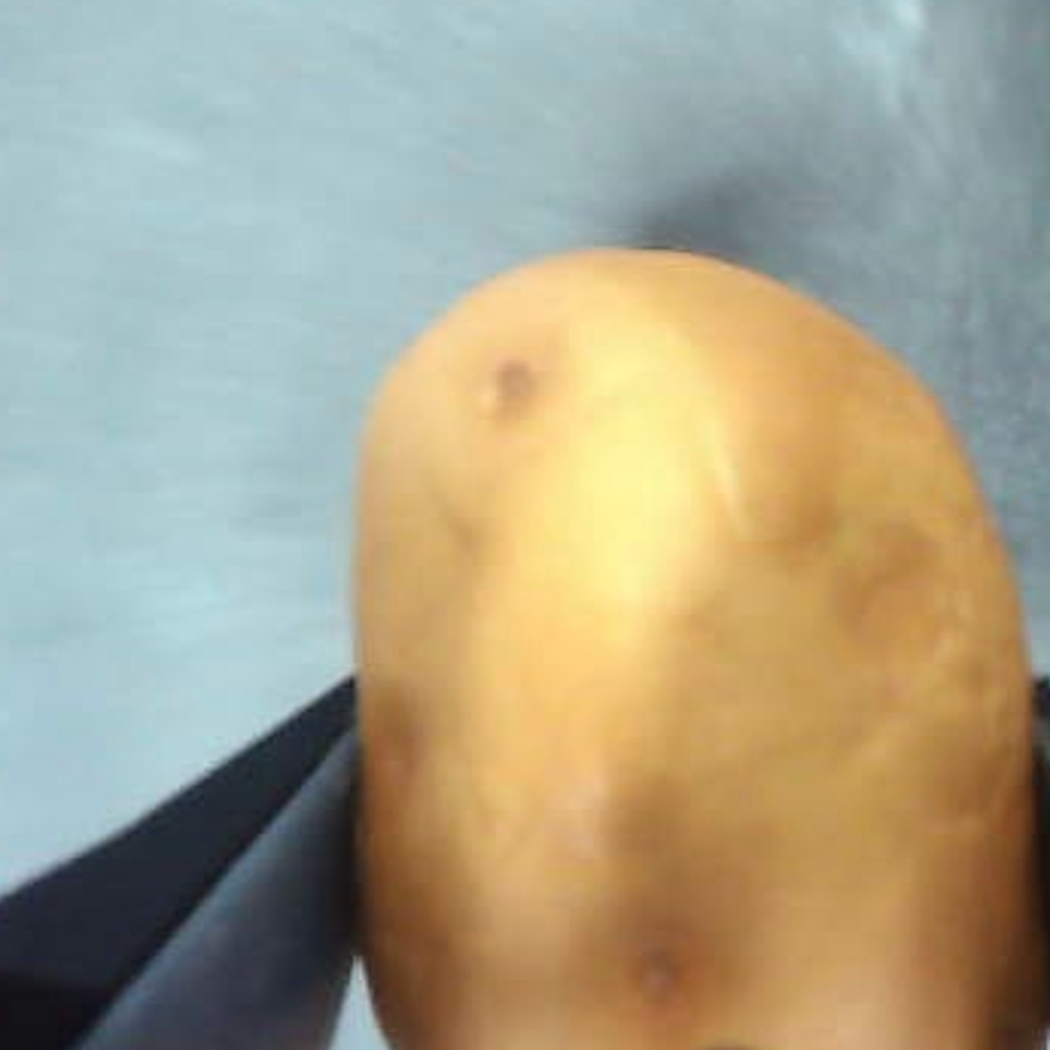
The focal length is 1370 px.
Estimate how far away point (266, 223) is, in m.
0.19
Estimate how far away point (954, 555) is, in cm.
10.4
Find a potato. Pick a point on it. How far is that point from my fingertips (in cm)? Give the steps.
Where the fingertips would meet: pixel (713, 704), depth ≈ 13.4 cm
Potato: pixel (701, 786), depth ≈ 8.8 cm
Ahead = object depth − fingertip depth = 8.8 − 13.4 = -4.6 cm
Right of the fingertips ≈ -0.1 cm
Down from the fingertips ≈ -0.4 cm
Distance = √(ahead² + right² + down²) = √((-4.6)² + (-0.1)² + (-0.4)²) = 4.6 cm
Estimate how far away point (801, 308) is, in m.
0.11
